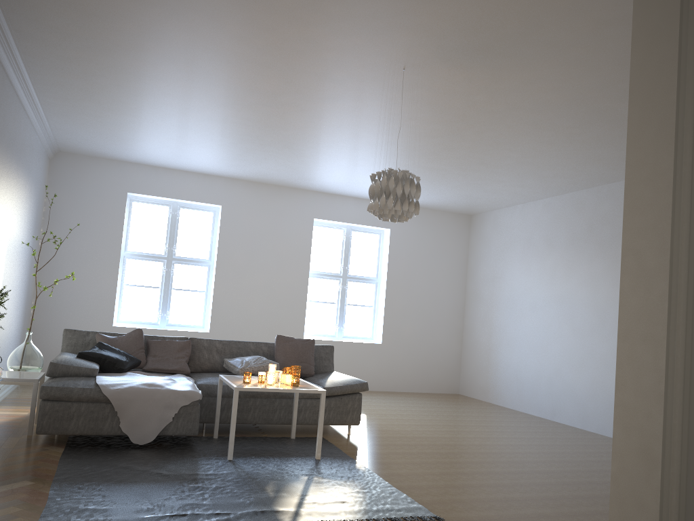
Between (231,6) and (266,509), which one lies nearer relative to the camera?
(266,509)

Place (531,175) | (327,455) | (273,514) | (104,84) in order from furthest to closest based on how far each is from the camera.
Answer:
(531,175), (104,84), (327,455), (273,514)

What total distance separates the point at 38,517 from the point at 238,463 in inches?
57.3

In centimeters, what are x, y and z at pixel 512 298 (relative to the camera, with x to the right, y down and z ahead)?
(228, 39, 827)

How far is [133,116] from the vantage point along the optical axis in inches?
226

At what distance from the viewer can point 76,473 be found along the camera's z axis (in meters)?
3.55

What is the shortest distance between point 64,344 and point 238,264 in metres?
3.14

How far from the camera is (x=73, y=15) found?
375 centimetres

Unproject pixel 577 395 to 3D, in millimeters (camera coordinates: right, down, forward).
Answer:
(2659, 1445, 6943)

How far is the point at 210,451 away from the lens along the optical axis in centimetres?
435

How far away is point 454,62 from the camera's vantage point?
398 cm

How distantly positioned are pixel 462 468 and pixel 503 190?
4.13 m

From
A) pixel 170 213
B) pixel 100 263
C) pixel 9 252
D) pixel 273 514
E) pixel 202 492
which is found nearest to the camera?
pixel 273 514

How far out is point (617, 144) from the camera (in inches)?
212

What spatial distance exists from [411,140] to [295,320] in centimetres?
355

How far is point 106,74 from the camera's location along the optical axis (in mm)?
4720

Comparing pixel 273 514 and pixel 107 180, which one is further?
pixel 107 180

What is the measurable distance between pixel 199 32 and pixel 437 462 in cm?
350

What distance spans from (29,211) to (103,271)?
1409 millimetres

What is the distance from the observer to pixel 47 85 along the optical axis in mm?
5064

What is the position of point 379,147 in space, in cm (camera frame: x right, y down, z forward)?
(33, -125, 612)

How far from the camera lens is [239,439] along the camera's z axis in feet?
15.8
